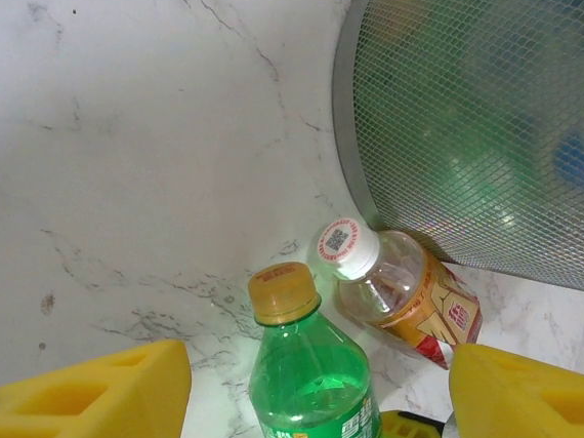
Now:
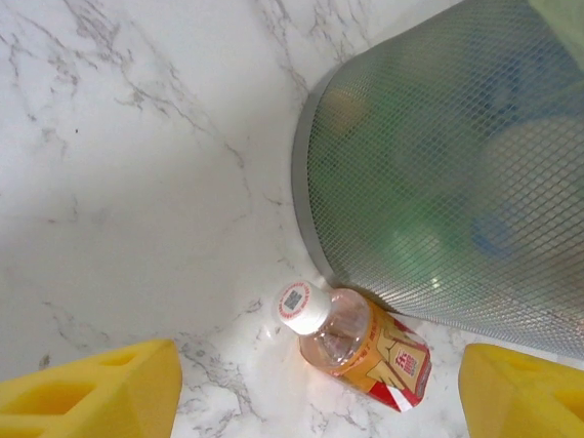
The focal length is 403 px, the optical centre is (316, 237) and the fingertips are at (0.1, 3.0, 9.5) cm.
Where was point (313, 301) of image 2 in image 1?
[361, 241]
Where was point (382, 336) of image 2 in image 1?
[437, 285]
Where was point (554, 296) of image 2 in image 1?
out of view
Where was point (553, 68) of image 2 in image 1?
out of view
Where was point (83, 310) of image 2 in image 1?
[91, 242]
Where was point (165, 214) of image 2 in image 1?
[187, 131]
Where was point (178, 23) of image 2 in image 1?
out of view
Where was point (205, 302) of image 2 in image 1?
[234, 240]
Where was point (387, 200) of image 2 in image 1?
[456, 120]
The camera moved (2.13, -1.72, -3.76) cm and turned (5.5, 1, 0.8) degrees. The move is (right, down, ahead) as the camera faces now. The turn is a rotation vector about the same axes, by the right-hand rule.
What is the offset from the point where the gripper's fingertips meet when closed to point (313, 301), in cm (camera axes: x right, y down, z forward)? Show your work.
Same point in image 1: (361, 241)
Lens distortion: small
With the camera's turn undone = (361, 241) rotated by (-5.5, -1, -0.8) degrees = (354, 279)
Shift in x = 354 - 313 = 41 px
Pixels from centre = 354 - 316 = 38 px
Depth = (focal length * move right - pixels from centre * move ahead) / shift = (403 * 2.13 - 38 * (-3.76)) / 41 = (858.39 - (-142.88)) / 41 = 1001.27 / 41 = 24.4 cm
Right of the camera = (x - centre x) * depth / focal length = (313 - 316) * 24.4 / 403 = -0.2 cm
Down from the camera = (y - centre y) * depth / focal length = (301 - 237) * 24.4 / 403 = 3.9 cm
From the fingertips = (right, down, depth) - fingertips = (-0.2, 3.9, 24.4) - (0.1, 3.0, 9.5) = (-0.3, 0.9, 14.9) cm
Between the fingers? no
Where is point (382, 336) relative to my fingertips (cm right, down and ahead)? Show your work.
Same point in image 1: (437, 285)
Lens distortion: small
With the camera's turn undone = (437, 285) rotated by (-5.5, -1, -0.8) degrees = (432, 323)
Shift in x = 432 - 382 = 50 px
Pixels from centre = 432 - 316 = 116 px
Depth = (focal length * move right - pixels from centre * move ahead) / shift = (403 * 2.13 - 116 * (-3.76)) / 50 = (858.39 - (-436.16)) / 50 = 1294.55 / 50 = 25.9 cm
Right of the camera = (x - centre x) * depth / focal length = (382 - 316) * 25.9 / 403 = 4.2 cm
Down from the camera = (y - centre y) * depth / focal length = (336 - 237) * 25.9 / 403 = 6.4 cm
From the fingertips = (right, down, depth) - fingertips = (4.2, 6.4, 25.9) - (0.1, 3.0, 9.5) = (4.1, 3.4, 16.4) cm
Between the fingers? no
